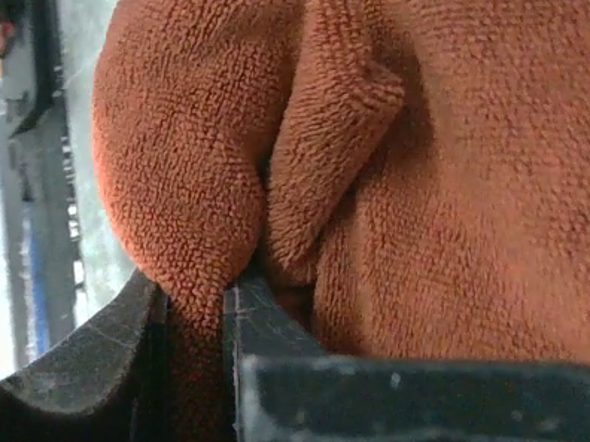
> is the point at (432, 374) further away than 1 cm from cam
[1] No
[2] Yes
[2]
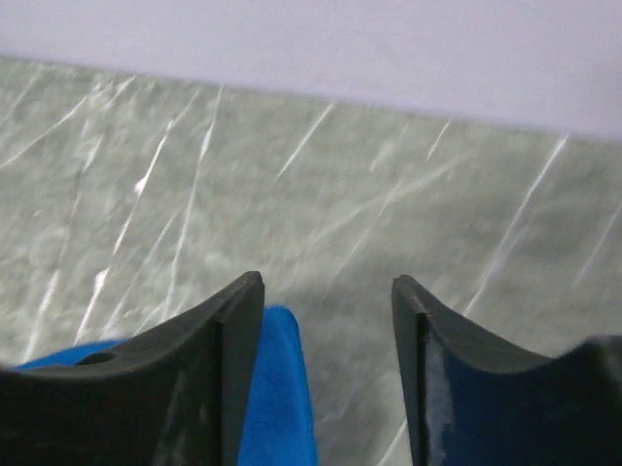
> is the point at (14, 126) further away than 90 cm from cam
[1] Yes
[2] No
[2]
